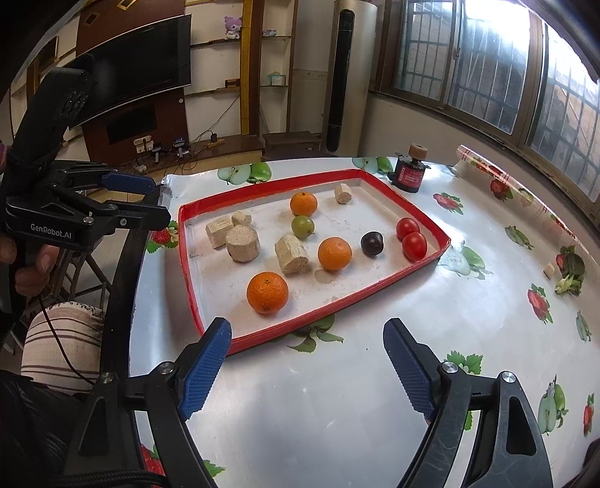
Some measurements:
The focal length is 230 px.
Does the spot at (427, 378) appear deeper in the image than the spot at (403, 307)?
No.

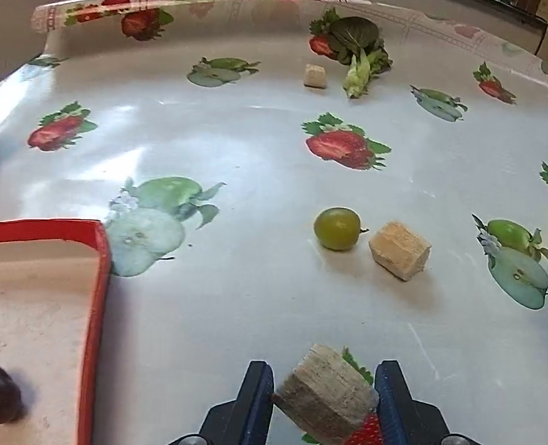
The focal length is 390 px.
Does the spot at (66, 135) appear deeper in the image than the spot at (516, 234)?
Yes.

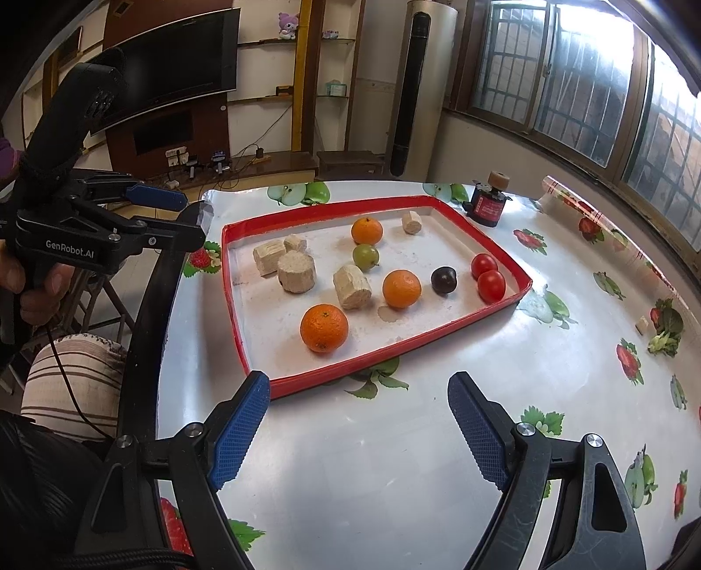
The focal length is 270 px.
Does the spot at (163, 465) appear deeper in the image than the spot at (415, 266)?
No.

